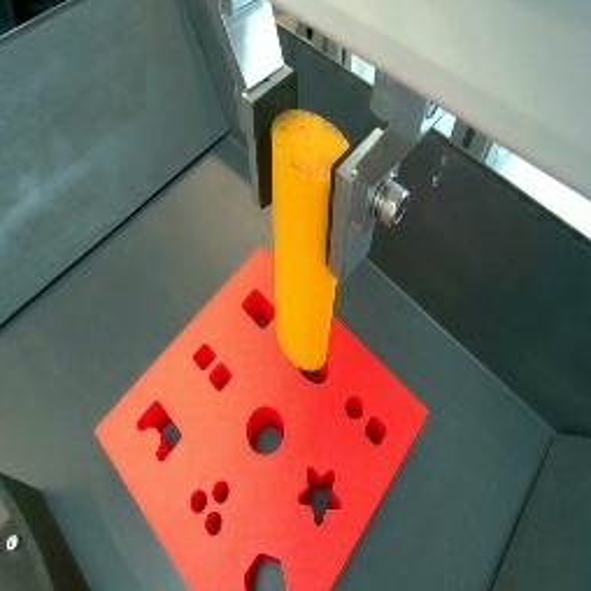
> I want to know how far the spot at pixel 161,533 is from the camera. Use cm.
It's roughly 30.4 centimetres from the lens.
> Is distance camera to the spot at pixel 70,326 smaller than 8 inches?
No.
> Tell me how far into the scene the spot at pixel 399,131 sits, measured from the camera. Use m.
Approximately 0.112 metres.
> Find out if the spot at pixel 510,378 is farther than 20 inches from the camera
No.
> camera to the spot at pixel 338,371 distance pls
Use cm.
Estimated at 36.9 centimetres.
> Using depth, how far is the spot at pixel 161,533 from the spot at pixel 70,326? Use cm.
Best guess: 24.4 centimetres.
